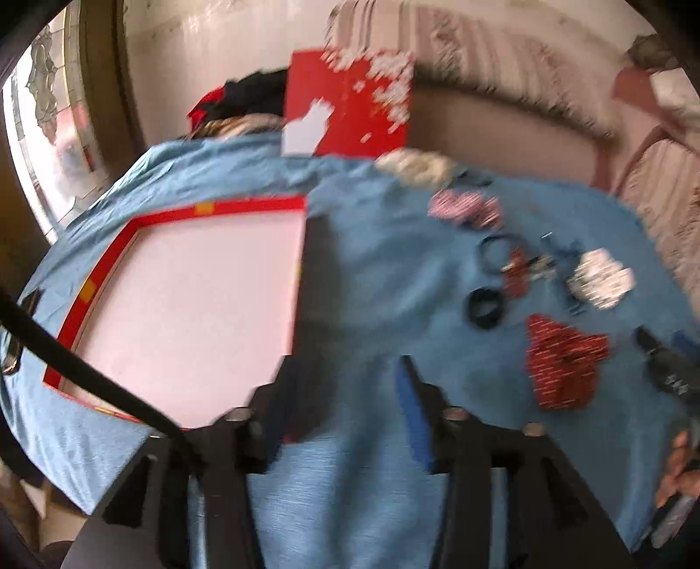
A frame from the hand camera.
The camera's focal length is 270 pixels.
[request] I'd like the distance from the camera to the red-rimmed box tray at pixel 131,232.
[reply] 27.8 centimetres
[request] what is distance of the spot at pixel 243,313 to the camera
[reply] 21.6 centimetres
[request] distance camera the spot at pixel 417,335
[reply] 21.2 centimetres
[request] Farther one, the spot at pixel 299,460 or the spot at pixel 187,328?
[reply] the spot at pixel 187,328
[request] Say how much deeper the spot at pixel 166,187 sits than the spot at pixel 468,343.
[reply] 21.2 centimetres
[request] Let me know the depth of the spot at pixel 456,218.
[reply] 28.6 centimetres
